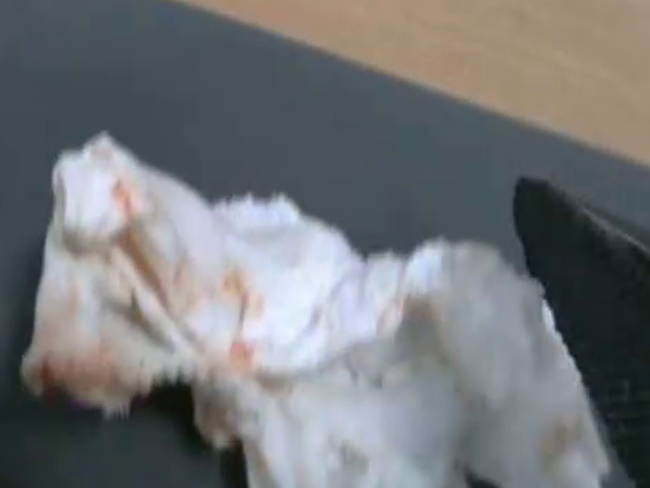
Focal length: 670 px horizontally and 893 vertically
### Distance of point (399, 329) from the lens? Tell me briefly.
About 11.8 cm.

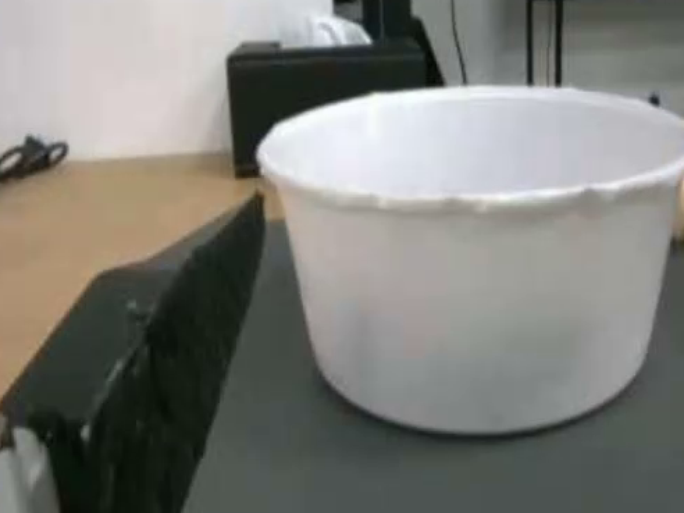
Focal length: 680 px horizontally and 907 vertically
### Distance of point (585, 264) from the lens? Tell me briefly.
About 26.7 cm.

